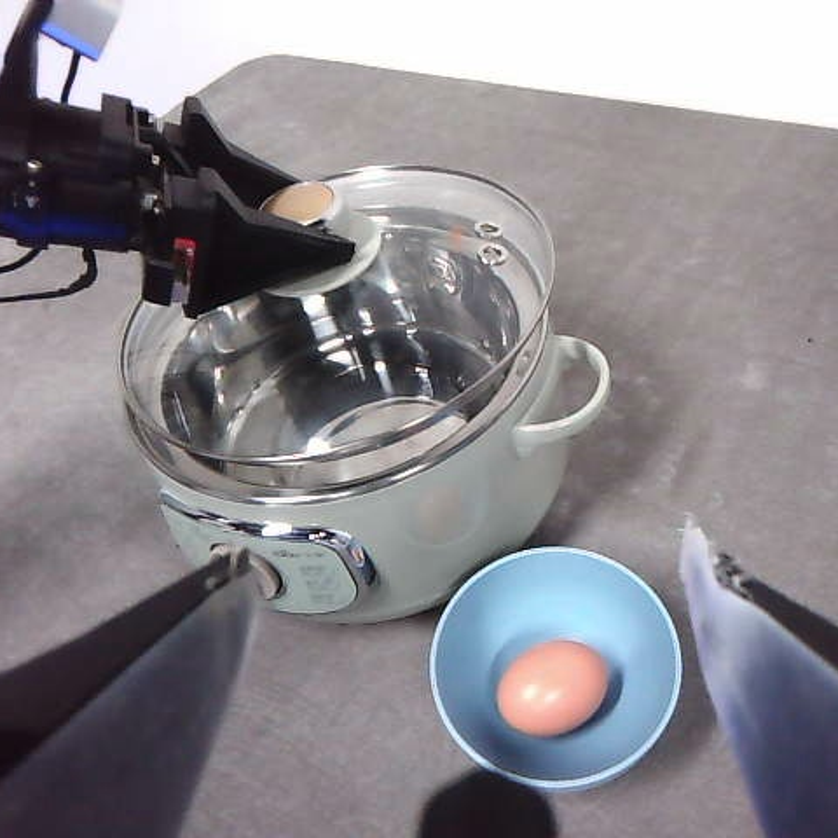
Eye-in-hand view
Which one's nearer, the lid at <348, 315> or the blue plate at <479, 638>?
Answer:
Going with the blue plate.
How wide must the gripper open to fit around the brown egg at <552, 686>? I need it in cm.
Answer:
Close to 5.5 cm.
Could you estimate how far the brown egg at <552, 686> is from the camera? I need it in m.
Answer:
The depth is 0.384 m.
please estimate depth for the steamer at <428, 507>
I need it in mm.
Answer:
It's roughly 379 mm from the lens.
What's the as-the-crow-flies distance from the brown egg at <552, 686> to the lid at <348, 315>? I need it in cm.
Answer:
That's roughly 26.9 cm.
